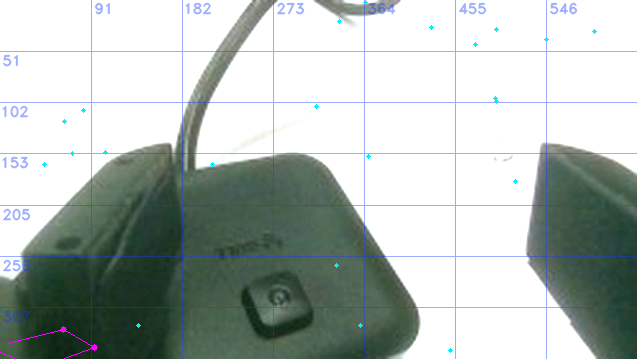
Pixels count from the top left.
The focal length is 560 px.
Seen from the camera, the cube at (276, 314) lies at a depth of 11.2 centimetres.
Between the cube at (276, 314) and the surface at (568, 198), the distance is 5.8 centimetres.
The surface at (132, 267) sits 7.8 centimetres from the camera.
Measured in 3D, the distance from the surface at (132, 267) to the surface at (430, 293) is 14.2 centimetres.
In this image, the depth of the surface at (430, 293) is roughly 20.1 centimetres.
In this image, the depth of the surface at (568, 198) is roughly 8.8 centimetres.
